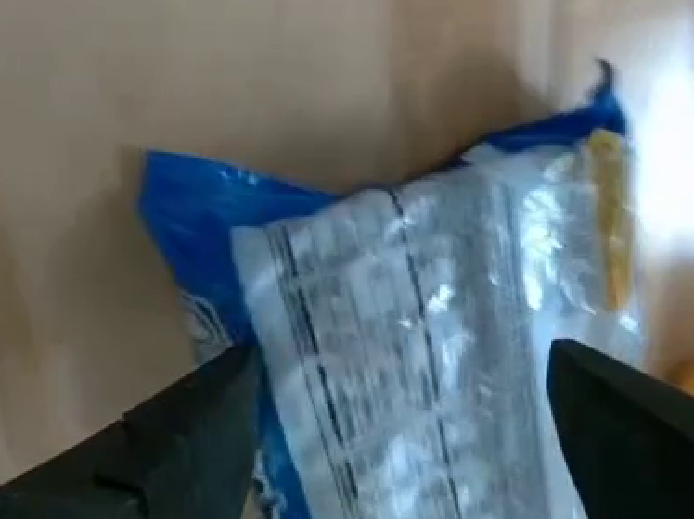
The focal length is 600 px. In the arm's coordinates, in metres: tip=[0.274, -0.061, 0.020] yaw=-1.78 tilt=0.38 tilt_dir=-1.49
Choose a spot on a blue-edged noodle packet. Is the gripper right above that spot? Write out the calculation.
Blue-edged noodle packet: pixel (436, 321)
Where the gripper would land: (388, 343)
Error right in the picture ~ 0.011 m
Error up in the picture ~ 0.003 m
Picture right, in the arm's axes = (cos(yaw), sin(yaw)) = (cos(-1.78), sin(-1.78)) = (-0.208, -0.978)
Picture up, in the arm's axes = (-sin(yaw), cos(yaw)) = (0.978, -0.208)
Move = error right * picture right + error up * picture up = 0.011 * (-0.208, -0.978) + 0.003 * (0.978, -0.208) = (0.001, -0.011) m
Goal = tip + move = (0.274, -0.061) + (0.001, -0.011) = (0.275, -0.072) m
Length of the move = sqrt(0.001**2 + (-0.011)**2) = 0.011 m
Lined up (within 0.02 m)? 0.011 < 0.02, so yes
